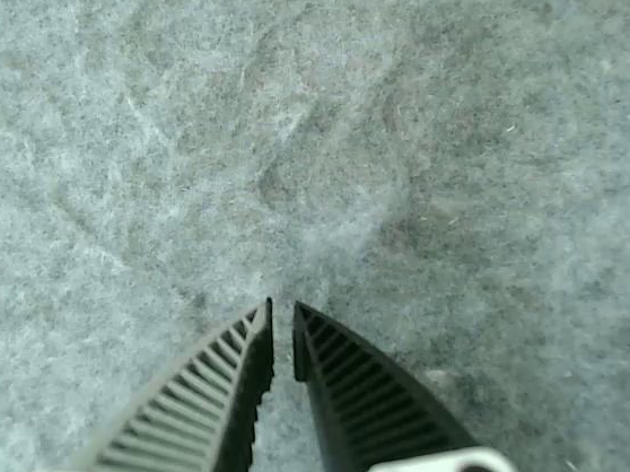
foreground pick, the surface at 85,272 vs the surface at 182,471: The surface at 182,471
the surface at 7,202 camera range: 0.17 meters
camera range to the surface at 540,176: 0.14 meters
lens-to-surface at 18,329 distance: 0.16 meters
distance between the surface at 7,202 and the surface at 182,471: 0.13 meters
